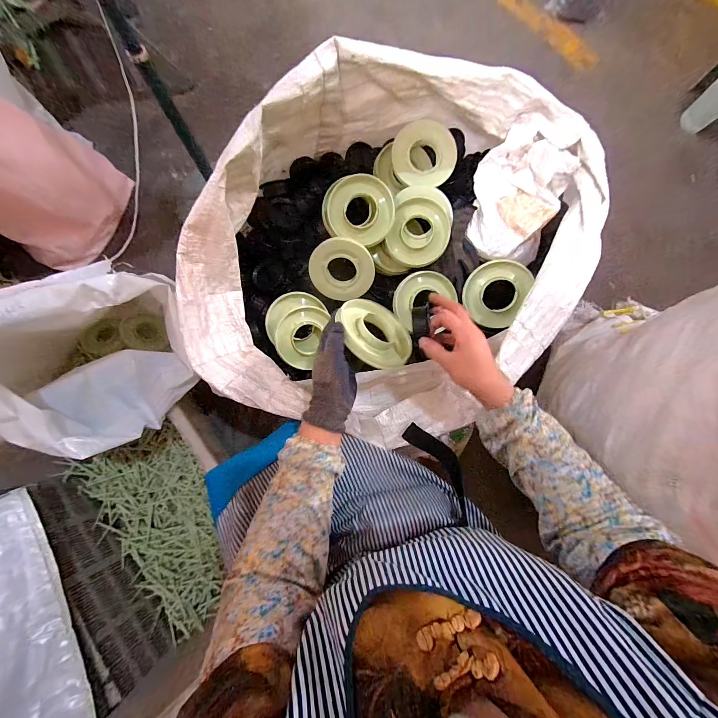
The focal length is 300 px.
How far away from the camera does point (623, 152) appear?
152.8 centimetres

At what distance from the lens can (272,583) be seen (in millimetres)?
313

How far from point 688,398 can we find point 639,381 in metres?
0.117

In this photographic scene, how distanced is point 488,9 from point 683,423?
2.421 m

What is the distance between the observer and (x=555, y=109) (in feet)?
1.638

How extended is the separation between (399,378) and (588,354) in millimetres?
497

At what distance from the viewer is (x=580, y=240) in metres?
0.523

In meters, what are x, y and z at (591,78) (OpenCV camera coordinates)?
(1.189, -1.437, 1.546)

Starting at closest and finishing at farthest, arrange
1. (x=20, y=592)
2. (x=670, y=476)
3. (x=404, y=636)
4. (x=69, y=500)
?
(x=404, y=636)
(x=670, y=476)
(x=20, y=592)
(x=69, y=500)

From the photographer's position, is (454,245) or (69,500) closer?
(454,245)

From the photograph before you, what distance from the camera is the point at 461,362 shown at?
1.296 ft

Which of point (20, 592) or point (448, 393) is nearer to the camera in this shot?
point (448, 393)

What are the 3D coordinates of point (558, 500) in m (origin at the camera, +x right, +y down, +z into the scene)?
(0.230, 0.164, 0.349)

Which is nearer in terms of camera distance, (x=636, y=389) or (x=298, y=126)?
(x=636, y=389)

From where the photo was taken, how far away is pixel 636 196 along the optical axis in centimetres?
150.9

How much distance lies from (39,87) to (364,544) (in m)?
1.690

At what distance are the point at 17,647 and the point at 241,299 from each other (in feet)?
2.459

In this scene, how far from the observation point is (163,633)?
724 mm

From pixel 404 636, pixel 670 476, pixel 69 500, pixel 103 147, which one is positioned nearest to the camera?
pixel 404 636

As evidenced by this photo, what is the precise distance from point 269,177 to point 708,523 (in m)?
0.815

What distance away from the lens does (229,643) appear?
255mm

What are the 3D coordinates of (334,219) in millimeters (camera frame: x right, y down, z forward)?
(-48, -275, 597)

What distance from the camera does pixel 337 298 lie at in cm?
65.0
